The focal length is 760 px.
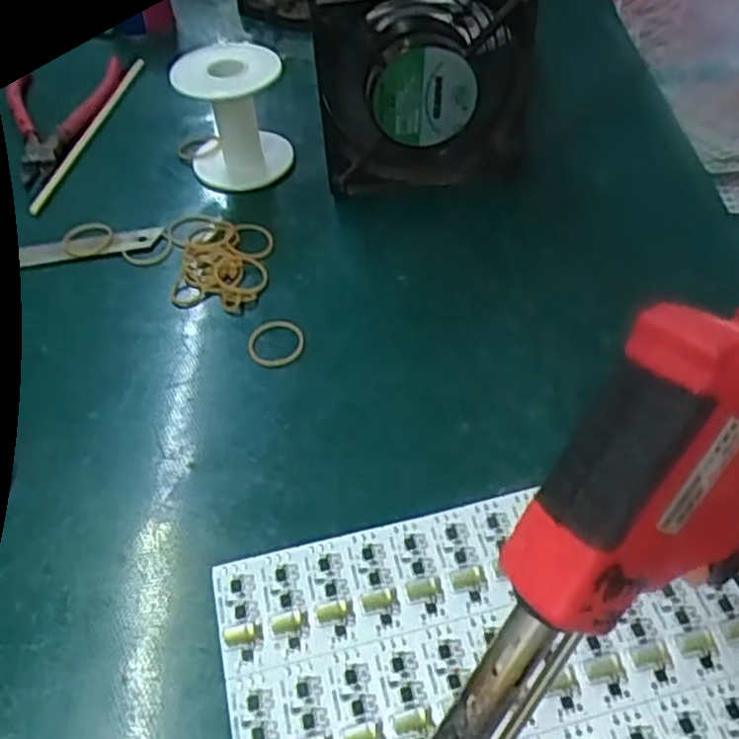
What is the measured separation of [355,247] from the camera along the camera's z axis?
1.442ft

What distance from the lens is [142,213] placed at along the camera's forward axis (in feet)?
1.54

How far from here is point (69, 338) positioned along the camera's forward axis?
0.40m

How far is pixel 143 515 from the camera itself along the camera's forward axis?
331 millimetres

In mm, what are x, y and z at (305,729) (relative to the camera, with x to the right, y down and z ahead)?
(-23, 127, 270)

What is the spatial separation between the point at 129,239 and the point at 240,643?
0.852 feet

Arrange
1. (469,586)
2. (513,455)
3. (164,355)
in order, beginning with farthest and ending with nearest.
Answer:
1. (164,355)
2. (513,455)
3. (469,586)

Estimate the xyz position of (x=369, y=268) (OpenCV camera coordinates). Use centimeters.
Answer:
(0.0, -5.7, 43.1)

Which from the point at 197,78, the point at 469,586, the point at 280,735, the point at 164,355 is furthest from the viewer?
the point at 197,78

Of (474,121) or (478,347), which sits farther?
(474,121)

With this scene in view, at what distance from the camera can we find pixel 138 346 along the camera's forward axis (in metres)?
0.40

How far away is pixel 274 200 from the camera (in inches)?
18.88

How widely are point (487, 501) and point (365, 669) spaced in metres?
0.09

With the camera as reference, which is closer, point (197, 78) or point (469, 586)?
point (469, 586)

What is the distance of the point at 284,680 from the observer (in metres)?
0.28

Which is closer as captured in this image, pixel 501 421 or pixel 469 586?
pixel 469 586

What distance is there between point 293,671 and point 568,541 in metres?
0.14

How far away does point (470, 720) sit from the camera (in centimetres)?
20.1

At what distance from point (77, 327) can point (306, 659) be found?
221mm

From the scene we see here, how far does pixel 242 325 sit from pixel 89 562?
147 millimetres

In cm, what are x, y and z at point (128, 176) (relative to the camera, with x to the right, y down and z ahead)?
(-15.9, -12.8, 50.4)

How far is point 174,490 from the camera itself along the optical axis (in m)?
0.34

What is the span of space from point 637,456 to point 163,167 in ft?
1.36
